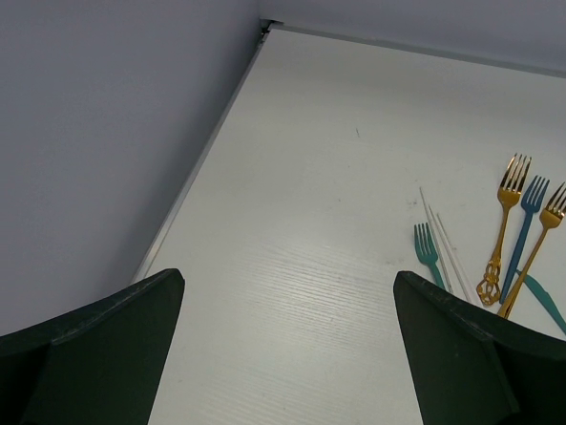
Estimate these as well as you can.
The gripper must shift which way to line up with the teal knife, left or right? Right.
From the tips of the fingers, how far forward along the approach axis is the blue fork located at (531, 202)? 24.3 cm.
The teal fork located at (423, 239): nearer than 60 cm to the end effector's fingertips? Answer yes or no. Yes.
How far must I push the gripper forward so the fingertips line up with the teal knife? 12.7 cm.
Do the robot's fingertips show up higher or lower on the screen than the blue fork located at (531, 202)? Lower.
